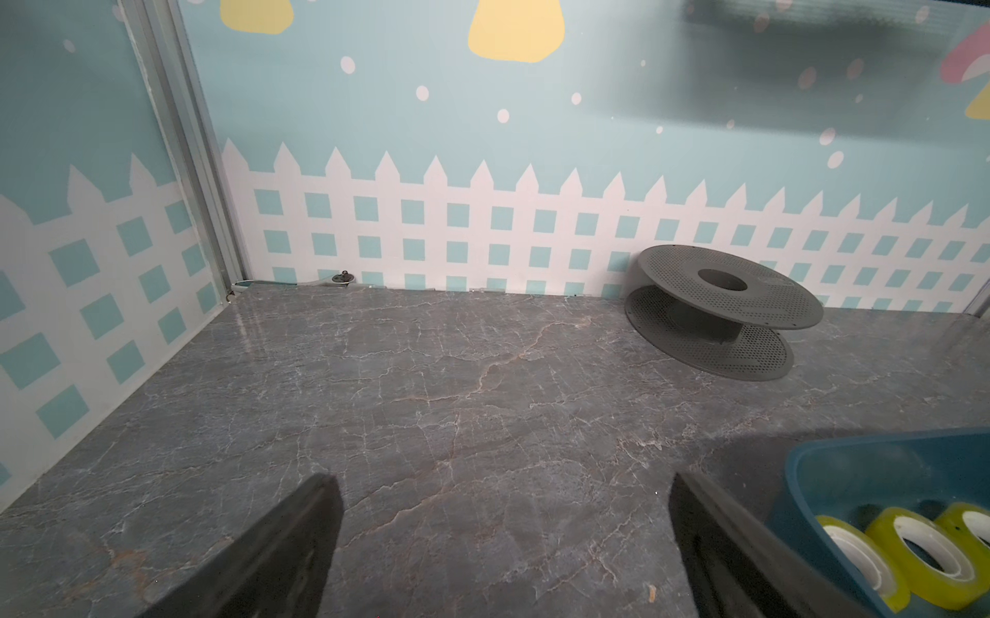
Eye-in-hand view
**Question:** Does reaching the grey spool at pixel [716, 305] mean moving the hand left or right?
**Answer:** right

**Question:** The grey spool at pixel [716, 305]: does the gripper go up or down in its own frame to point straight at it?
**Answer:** down

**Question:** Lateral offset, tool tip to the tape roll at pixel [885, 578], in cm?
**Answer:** right 23.2 centimetres

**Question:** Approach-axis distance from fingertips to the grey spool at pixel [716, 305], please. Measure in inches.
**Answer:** approximately 10.1 inches

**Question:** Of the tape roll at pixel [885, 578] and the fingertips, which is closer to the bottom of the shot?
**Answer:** the tape roll at pixel [885, 578]

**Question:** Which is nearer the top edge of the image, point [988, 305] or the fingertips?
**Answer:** point [988, 305]

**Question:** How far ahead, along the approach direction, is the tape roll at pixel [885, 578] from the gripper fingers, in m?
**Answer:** approximately 0.052 metres

